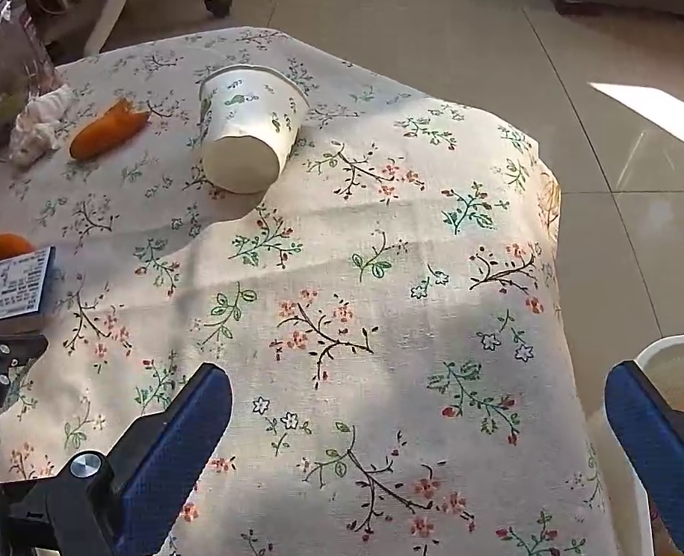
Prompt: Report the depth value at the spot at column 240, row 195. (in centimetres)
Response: Roughly 30.5 centimetres.

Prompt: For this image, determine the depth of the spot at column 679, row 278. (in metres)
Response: That's 0.506 metres.

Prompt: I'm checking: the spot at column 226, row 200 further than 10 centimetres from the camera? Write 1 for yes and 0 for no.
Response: 1

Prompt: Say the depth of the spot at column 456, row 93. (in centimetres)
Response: Maybe 73.1 centimetres.

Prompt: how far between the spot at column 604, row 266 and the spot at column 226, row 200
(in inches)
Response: I get 18.9 inches.

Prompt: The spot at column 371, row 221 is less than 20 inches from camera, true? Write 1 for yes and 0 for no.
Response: 1

